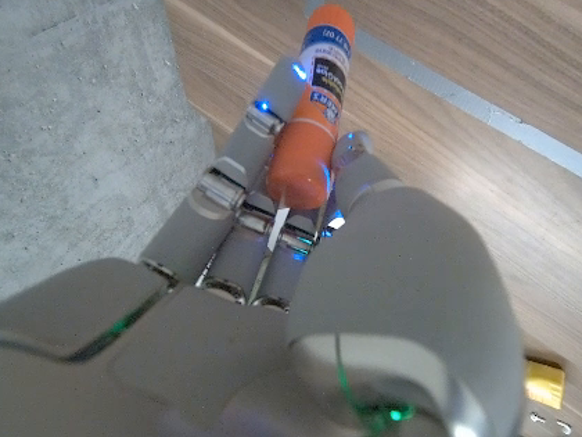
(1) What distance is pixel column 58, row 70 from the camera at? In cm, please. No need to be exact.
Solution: 40
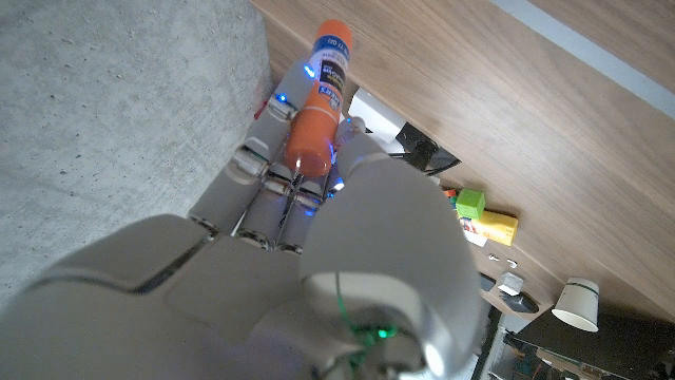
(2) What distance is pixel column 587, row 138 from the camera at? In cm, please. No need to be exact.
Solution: 34
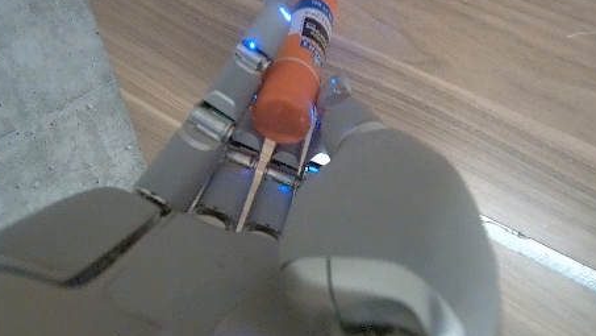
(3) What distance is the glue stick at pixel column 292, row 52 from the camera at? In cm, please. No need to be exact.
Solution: 13
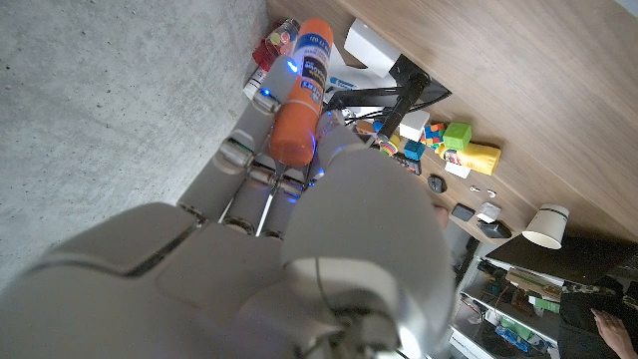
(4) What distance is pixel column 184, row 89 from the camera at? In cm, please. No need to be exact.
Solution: 64
